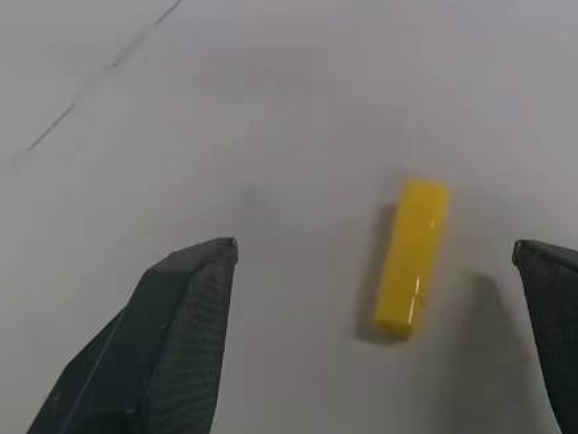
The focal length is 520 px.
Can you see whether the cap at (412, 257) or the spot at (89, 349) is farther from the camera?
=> The cap at (412, 257) is further away.
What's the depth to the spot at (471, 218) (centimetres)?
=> I'd estimate 11.9 cm.
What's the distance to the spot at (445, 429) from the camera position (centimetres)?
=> Depth: 9.6 cm.
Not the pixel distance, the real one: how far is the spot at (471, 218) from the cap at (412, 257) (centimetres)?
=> ~2.1 cm
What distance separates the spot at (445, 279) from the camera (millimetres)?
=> About 112 mm.
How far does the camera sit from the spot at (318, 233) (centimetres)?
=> Somewhere near 12.6 cm.
